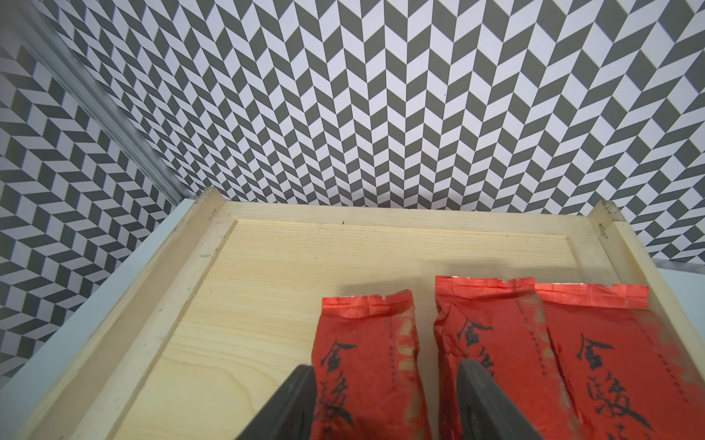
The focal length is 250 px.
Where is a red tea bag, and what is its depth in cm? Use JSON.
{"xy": [370, 404], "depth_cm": 9.5}
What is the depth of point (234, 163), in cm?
46.2
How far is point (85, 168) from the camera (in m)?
0.419
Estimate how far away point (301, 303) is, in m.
0.161
